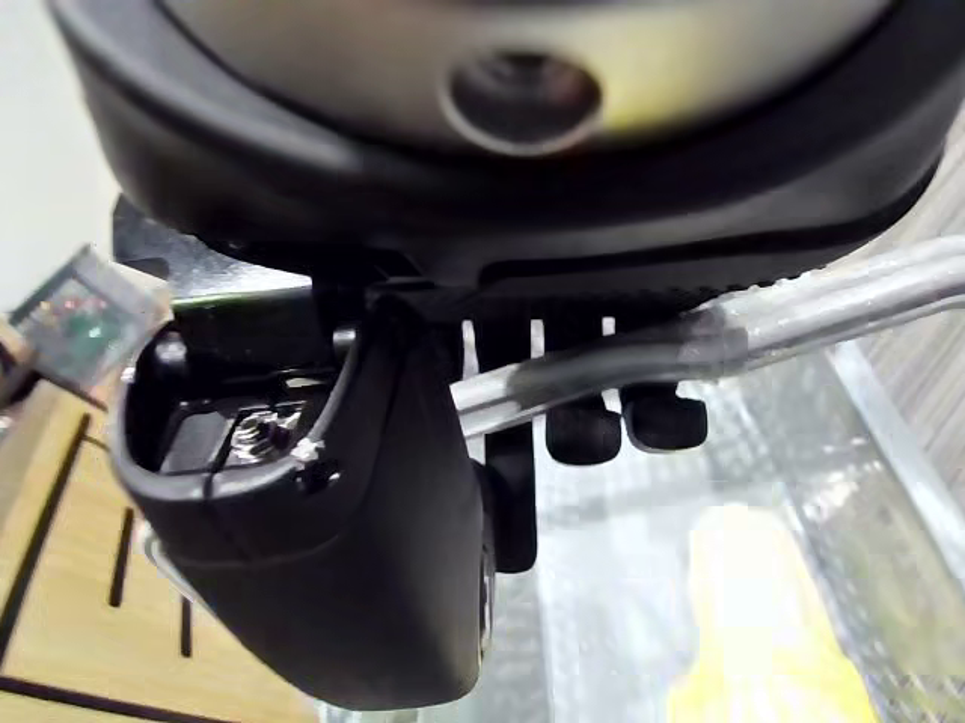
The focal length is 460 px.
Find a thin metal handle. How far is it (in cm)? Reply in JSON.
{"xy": [754, 339], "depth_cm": 10.1}
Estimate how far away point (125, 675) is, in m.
0.396
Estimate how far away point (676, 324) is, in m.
0.102
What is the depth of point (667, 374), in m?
0.104
